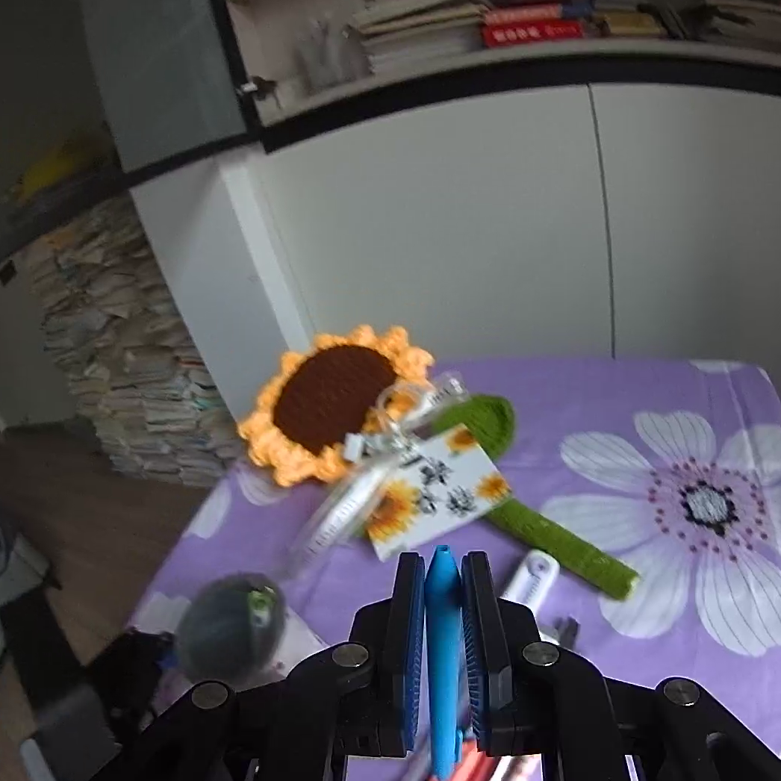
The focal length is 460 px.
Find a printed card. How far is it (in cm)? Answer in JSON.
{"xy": [450, 483], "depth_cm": 34.7}
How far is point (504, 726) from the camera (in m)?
0.066
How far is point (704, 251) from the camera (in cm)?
53.2
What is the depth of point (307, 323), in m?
0.794
